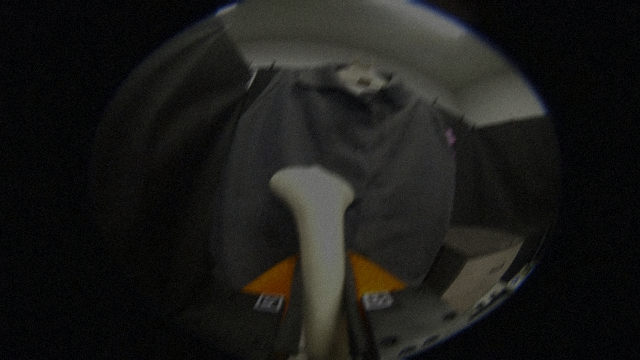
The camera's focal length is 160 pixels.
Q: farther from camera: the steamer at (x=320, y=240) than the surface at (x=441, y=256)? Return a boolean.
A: False
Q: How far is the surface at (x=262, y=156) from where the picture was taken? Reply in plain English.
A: I'd say 23.7 cm.
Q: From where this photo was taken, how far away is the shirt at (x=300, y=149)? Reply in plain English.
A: 25.6 cm, roughly.
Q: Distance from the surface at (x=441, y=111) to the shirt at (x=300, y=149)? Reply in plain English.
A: roughly 156.1 cm
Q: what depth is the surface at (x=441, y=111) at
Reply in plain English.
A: About 106.0 cm.
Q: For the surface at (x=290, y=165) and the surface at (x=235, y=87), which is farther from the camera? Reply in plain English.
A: Probably the surface at (x=235, y=87).
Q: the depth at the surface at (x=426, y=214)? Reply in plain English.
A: Roughly 25.8 cm from the viewpoint.
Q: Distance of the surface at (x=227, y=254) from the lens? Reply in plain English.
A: Somewhere near 19.4 cm.
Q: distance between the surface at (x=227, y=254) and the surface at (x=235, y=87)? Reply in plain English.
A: 118.8 cm or so.
